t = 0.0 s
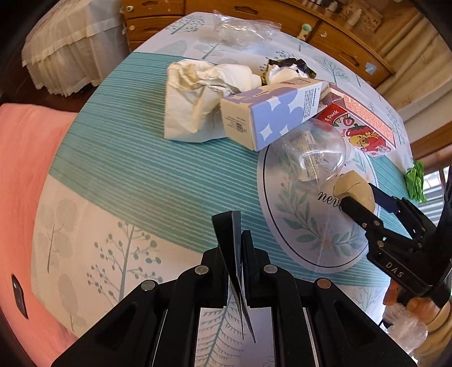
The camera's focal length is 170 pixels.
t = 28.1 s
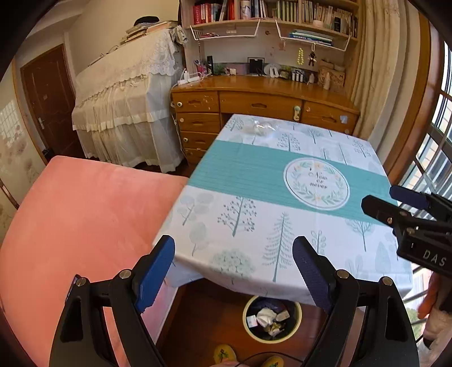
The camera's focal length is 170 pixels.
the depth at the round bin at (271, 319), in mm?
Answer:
Around 601 millimeters.
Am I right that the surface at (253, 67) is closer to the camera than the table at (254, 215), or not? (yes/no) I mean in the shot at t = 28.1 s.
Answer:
No
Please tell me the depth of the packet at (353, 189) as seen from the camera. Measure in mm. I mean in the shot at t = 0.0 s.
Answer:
Depth: 150 millimeters.
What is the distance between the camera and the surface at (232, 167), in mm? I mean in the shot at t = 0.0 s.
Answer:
The camera is 157 millimeters from the surface at (232, 167).
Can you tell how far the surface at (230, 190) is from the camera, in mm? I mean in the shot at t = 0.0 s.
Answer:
Maybe 152 millimeters.
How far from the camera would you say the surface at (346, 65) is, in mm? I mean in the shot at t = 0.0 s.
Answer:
Around 415 millimeters.
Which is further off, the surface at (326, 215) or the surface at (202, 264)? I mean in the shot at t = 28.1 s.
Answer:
The surface at (326, 215) is farther.
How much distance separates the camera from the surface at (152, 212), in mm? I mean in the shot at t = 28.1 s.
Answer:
The surface at (152, 212) sits about 577 millimeters away.
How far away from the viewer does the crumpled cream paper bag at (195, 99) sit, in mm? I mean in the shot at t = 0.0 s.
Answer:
It's about 110 millimeters away.
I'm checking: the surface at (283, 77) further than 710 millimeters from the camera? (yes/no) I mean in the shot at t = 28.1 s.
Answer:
Yes
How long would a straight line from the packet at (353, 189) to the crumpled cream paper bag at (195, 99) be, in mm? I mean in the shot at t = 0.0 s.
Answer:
Straight line: 171 millimeters.
